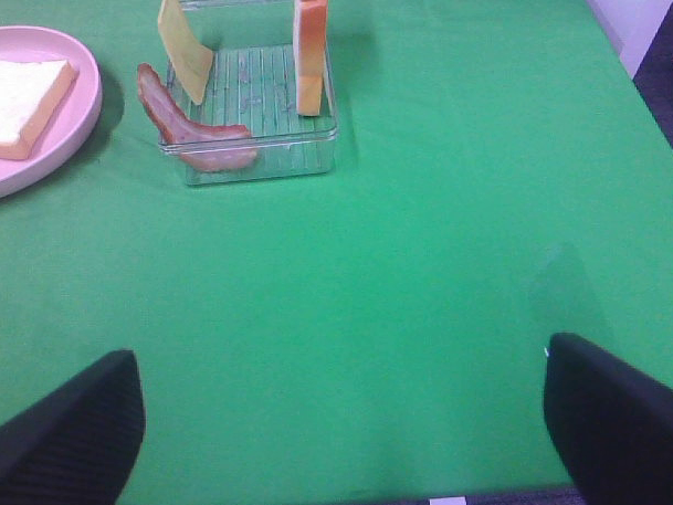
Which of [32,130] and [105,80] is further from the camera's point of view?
[105,80]

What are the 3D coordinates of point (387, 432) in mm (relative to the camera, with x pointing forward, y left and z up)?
(328, -30, -105)

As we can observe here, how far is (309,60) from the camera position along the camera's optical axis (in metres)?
0.43

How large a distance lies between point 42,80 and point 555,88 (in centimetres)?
44.9

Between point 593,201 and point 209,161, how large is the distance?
29.4 centimetres

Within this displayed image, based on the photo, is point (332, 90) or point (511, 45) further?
point (511, 45)

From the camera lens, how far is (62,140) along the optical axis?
426 mm

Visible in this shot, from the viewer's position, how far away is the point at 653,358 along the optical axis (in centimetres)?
34.8

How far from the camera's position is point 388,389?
34.2 centimetres

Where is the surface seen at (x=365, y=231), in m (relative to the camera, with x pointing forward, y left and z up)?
(0.408, -0.021, 0.016)

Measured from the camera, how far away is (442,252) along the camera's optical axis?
397 millimetres

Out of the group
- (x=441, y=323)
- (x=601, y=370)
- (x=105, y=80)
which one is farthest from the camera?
(x=105, y=80)

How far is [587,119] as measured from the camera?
1.532 ft

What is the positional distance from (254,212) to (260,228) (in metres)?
0.02

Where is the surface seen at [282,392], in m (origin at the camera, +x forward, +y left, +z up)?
(0.342, 0.033, -0.086)

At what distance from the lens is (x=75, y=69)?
502mm

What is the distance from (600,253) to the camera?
39.2 cm

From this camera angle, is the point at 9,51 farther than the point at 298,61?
Yes

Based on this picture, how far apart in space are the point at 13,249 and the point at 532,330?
1.210 ft

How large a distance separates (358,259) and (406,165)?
0.325ft

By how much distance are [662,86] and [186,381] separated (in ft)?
5.65

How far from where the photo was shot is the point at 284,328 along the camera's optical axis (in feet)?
1.20

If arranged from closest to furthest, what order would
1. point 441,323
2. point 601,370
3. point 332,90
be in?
point 601,370 → point 441,323 → point 332,90
